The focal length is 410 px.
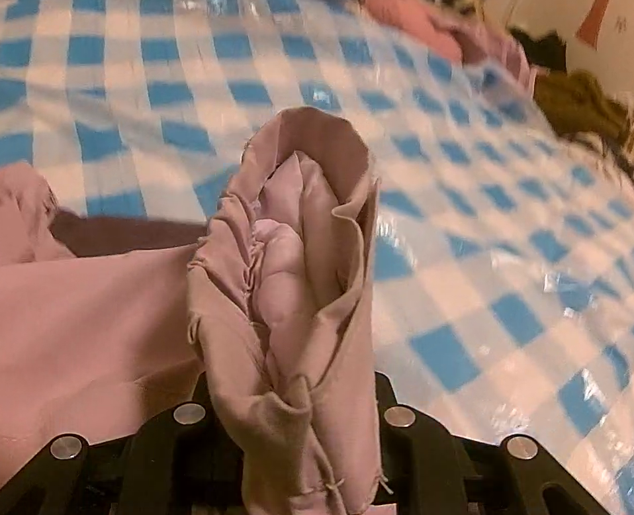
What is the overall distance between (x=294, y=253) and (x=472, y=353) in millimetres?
282

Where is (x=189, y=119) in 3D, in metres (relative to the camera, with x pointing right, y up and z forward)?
(-0.150, 0.164, 0.449)

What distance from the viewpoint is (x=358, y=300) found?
86 millimetres

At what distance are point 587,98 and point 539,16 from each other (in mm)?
615

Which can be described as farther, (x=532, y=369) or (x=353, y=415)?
(x=532, y=369)

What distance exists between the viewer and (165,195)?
0.37 meters

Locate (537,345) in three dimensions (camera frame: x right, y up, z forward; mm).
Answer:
(217, -88, 353)

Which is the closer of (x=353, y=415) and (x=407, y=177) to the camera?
(x=353, y=415)

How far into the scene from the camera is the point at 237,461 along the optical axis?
71 millimetres

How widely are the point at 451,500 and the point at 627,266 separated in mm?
670

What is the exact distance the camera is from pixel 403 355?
1.011ft

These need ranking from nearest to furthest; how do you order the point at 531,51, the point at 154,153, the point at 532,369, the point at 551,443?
the point at 551,443 < the point at 532,369 < the point at 154,153 < the point at 531,51

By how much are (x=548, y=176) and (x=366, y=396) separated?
796mm

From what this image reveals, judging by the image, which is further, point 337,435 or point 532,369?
point 532,369

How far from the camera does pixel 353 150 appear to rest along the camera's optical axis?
0.11 meters

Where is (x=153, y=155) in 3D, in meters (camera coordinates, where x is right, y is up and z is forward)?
(-0.171, 0.106, 0.394)

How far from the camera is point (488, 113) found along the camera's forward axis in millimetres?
808

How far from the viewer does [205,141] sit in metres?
0.43

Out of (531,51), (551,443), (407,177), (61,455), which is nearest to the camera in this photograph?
(61,455)

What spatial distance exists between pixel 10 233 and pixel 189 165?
216mm

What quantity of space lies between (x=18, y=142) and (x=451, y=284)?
1.559 feet

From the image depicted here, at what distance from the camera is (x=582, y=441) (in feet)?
0.92

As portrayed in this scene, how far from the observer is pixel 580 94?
34.61 inches
